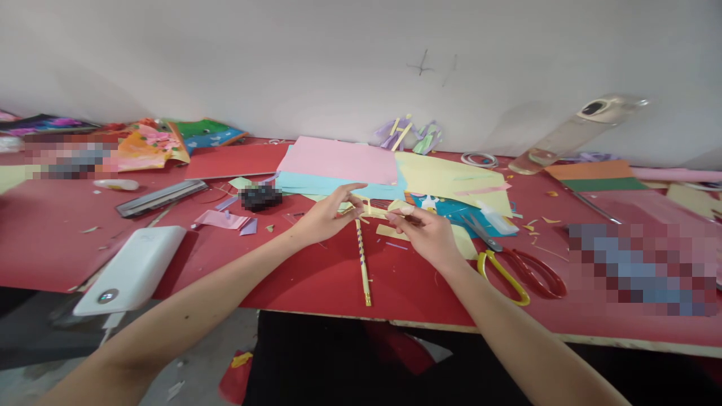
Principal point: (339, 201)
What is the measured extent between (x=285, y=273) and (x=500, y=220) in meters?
0.410

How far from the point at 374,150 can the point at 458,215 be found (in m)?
0.319

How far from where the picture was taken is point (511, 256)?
0.303 meters

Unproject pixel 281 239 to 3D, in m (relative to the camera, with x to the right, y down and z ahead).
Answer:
(-0.079, 0.069, 0.243)

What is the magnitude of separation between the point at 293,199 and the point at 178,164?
13.76 inches

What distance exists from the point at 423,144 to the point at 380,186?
0.251 m

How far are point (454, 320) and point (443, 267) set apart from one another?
9.7cm

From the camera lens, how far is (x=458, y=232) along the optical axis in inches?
13.21

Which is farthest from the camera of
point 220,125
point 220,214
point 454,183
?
point 220,125

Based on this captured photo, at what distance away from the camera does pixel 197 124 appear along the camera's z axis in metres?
0.501

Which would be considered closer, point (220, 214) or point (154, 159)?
point (220, 214)

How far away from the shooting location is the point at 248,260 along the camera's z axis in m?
0.228

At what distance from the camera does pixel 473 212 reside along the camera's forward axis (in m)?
0.372

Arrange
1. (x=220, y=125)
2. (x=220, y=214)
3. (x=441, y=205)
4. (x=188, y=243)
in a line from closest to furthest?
(x=188, y=243), (x=220, y=214), (x=441, y=205), (x=220, y=125)

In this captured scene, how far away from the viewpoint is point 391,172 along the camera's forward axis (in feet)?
1.492

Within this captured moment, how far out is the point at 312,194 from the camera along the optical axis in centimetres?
39.4

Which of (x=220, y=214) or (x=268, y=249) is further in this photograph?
(x=220, y=214)

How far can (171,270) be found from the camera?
27.3 centimetres

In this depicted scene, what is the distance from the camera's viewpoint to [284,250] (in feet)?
0.795

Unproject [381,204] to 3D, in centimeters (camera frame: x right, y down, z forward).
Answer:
(9.0, 0.9, 37.7)

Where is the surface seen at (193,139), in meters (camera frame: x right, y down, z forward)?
(-0.394, -0.222, 0.480)

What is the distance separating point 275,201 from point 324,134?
1.066 feet
